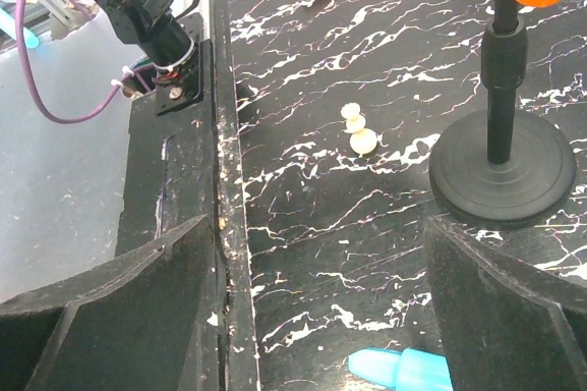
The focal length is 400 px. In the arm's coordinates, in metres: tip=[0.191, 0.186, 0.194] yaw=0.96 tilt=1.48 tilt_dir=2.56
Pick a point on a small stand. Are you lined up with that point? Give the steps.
Small stand: at (496, 183)
Going straight down, the gripper lands at: (395, 334)
Offset right in the picture ~ 0.094 m
Offset up in the picture ~ 0.105 m
Picture right, in the arm's axes = (cos(yaw), sin(yaw)) = (cos(0.96), sin(0.96)) = (0.574, 0.819)
Picture up, in the arm's axes = (-sin(yaw), cos(yaw)) = (-0.819, 0.574)
Move = offset right * picture right + offset up * picture up = 0.094 * (0.574, 0.819) + 0.105 * (-0.819, 0.574) = (-0.032, 0.137) m
Goal = tip + move = (0.191, 0.186) + (-0.032, 0.137) = (0.159, 0.323) m
Length of the move = sqrt((-0.032)**2 + 0.137**2) = 0.141 m
Lined up (within 0.02 m)? 0.141 >= 0.02, so no
